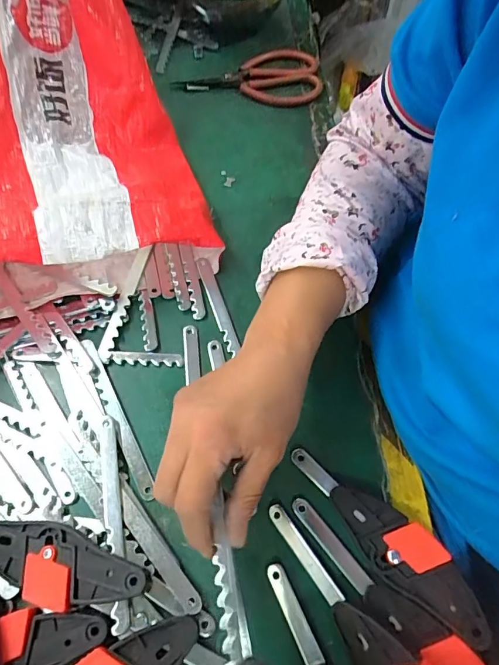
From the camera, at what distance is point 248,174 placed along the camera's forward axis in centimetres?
51.0

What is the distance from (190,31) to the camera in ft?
1.88

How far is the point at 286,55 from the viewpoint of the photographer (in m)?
0.56

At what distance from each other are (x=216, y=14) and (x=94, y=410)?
19.18 inches

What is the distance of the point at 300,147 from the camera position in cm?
53.0

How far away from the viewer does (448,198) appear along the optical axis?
9.89 inches

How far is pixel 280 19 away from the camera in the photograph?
629 millimetres

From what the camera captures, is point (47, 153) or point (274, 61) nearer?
point (47, 153)

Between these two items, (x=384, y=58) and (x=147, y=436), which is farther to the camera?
(x=384, y=58)

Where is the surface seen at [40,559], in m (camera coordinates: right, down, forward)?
(-0.142, 0.154, 0.302)

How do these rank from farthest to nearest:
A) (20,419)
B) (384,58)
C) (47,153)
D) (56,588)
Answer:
(384,58) > (47,153) > (20,419) > (56,588)

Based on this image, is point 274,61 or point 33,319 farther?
point 274,61

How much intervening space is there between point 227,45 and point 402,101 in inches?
14.56

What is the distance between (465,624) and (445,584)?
0.02 meters

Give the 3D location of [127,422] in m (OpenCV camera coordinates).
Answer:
(-0.100, 0.074, 0.367)

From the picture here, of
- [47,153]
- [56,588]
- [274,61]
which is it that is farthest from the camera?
[274,61]

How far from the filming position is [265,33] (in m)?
0.62

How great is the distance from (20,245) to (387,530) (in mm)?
350

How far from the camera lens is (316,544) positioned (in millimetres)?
320

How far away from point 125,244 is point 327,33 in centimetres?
86.9

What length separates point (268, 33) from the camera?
24.80 inches

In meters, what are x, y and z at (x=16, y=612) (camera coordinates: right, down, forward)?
(-0.154, 0.185, 0.295)

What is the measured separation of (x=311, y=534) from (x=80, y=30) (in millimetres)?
471
